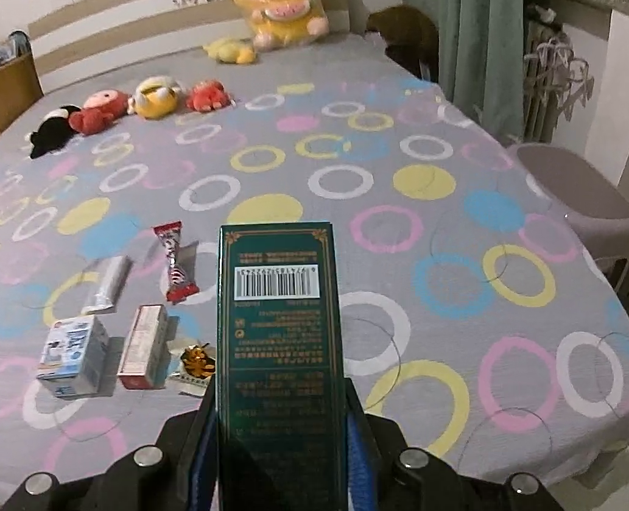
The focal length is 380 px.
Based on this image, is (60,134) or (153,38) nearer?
(60,134)

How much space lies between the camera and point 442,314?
39.7 centimetres

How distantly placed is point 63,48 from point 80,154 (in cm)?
137.8

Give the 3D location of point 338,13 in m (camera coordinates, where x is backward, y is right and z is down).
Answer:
(-1.639, 0.148, -1.252)

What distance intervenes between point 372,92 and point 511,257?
0.668 meters

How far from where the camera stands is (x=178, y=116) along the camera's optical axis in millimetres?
943

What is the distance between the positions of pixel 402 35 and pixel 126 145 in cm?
123.2

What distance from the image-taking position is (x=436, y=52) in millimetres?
1398

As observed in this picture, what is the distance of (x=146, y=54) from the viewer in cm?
166.6

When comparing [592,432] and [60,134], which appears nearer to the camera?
[592,432]

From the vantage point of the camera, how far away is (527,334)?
367 mm

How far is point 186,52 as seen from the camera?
1674 mm

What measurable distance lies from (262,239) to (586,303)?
46.6 centimetres

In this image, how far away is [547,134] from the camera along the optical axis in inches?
43.24

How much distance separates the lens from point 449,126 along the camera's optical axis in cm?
75.6

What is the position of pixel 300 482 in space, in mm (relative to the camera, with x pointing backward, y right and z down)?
(-85, -3, 59)

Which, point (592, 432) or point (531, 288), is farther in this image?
point (531, 288)

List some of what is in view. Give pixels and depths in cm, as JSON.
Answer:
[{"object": "small yellow packet", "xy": [196, 366], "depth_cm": 34.3}, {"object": "silver tube", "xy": [109, 284], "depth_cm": 44.4}, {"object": "red candy wrapper", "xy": [178, 263], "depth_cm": 48.3}, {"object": "red-and-white box", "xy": [147, 348], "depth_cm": 35.2}, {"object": "blue-and-white carton", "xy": [74, 357], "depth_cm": 32.1}]
